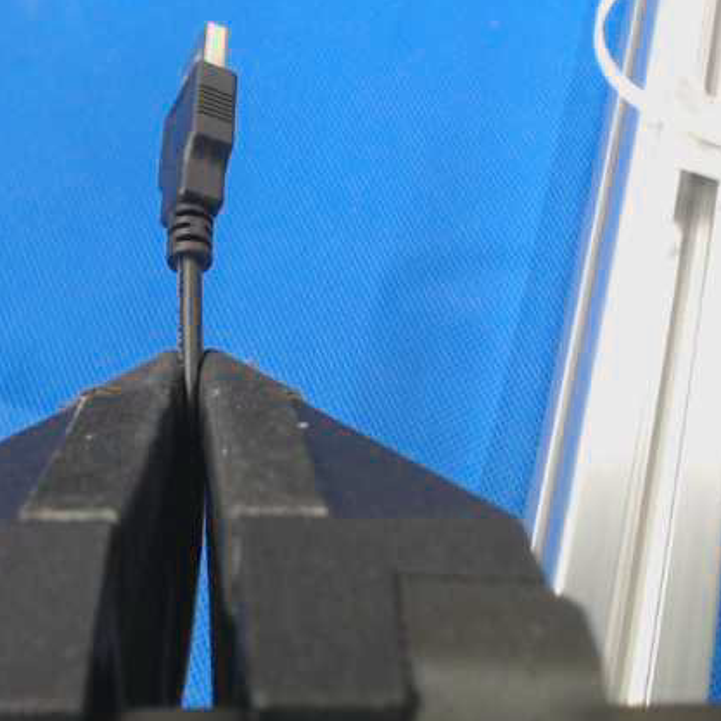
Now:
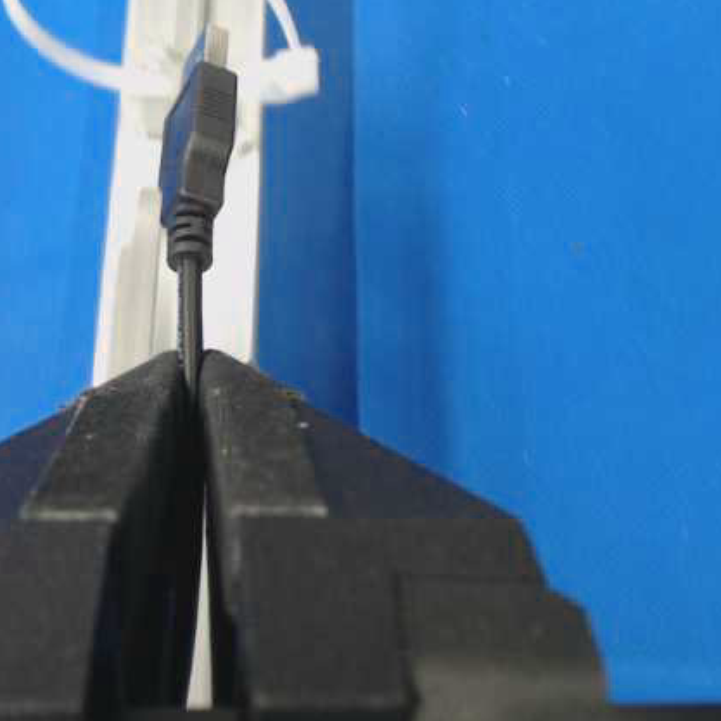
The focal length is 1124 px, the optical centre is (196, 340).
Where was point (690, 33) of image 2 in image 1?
out of view
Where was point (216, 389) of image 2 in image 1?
on the gripper
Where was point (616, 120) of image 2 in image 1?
out of view
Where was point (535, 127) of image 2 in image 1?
out of view
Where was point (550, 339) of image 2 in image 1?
out of view
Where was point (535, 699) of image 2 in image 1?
on the gripper
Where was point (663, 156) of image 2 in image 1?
out of view
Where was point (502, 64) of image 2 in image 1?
out of view
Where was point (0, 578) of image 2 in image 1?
on the gripper
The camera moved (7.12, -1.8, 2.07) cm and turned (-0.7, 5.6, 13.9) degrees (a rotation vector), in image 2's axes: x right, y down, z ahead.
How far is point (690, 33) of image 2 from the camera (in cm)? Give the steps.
In image 1: out of view, so can't triangulate
Depth: about 27.0 cm
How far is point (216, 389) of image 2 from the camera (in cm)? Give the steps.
In image 1: it moves with the camera, so can't triangulate
Depth: about 12.9 cm
